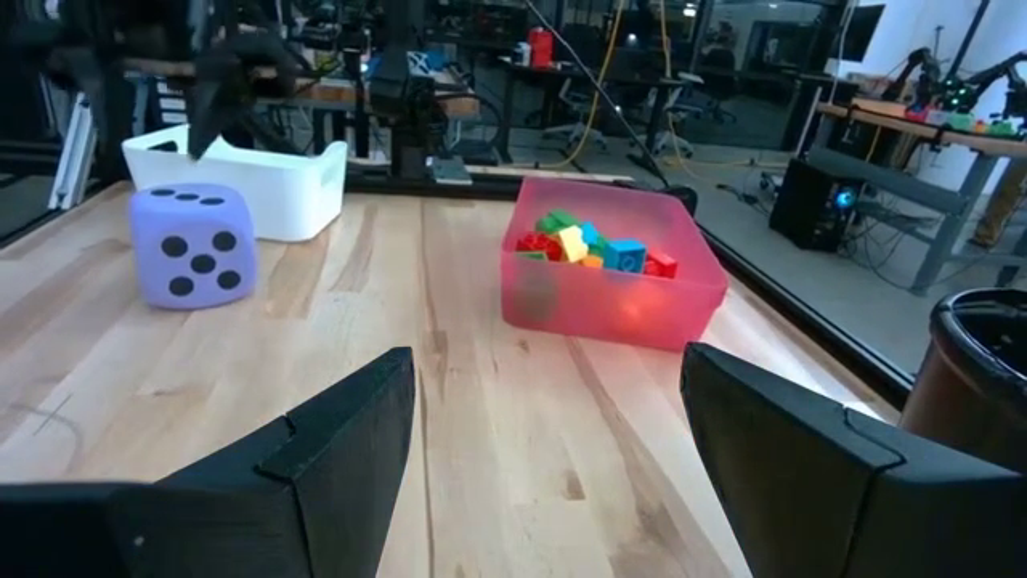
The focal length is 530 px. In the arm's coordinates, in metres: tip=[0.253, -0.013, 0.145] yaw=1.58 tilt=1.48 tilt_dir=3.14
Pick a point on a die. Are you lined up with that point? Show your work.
Die: pixel (190, 222)
Spot straight below the gripper: below the picture
Error right in the picture ~ -0.242 m
Error up in the picture ~ 0.281 m
Picture right, in the arm's axes = (cos(yaw), sin(yaw)) = (cos(1.58), sin(1.58)) = (-0.009, 1.000)
Picture up, in the arm's axes = (-sin(yaw), cos(yaw)) = (-1.000, -0.009)
Move = error right * picture right + error up * picture up = -0.242 * (-0.009, 1.000) + 0.281 * (-1.000, -0.009) = (-0.279, -0.245) m
Target = tip + move = (0.253, -0.013) + (-0.279, -0.245) = (-0.026, -0.258) m
Length of the move = sqrt((-0.279)**2 + (-0.245)**2) = 0.371 m
Lined up (within 0.02 m)? 0.371 >= 0.02, so no
